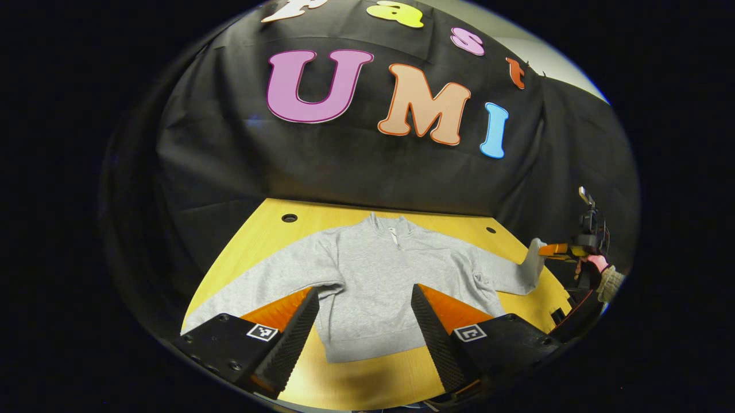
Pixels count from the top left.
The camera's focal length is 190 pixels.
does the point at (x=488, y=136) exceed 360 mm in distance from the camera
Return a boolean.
true
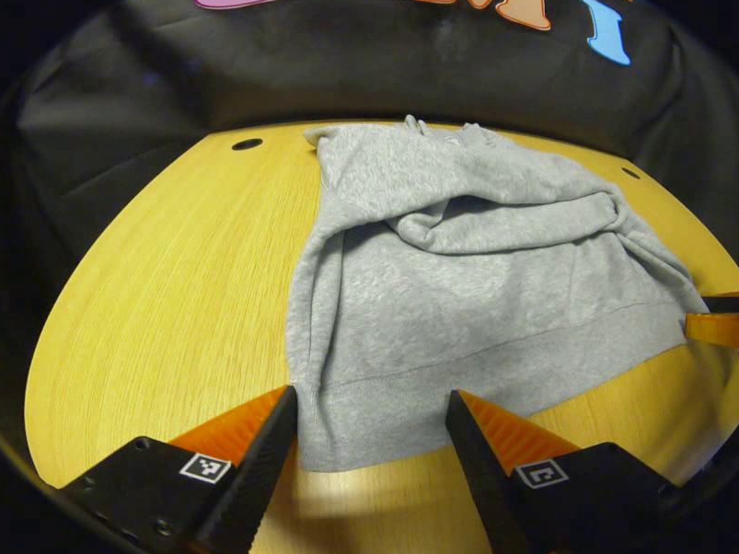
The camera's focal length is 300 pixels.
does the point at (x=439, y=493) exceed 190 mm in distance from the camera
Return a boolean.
false
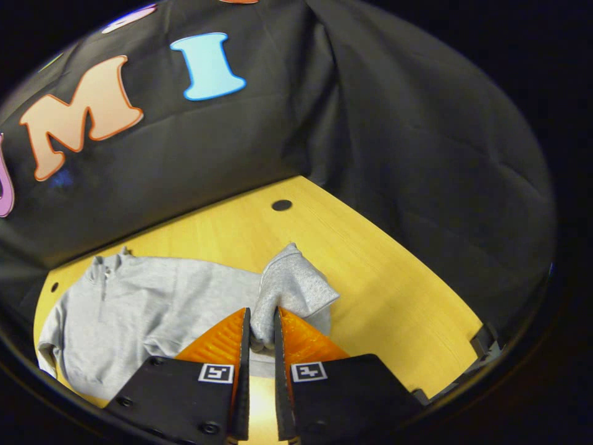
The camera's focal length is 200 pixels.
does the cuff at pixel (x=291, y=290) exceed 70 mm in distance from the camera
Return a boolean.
true
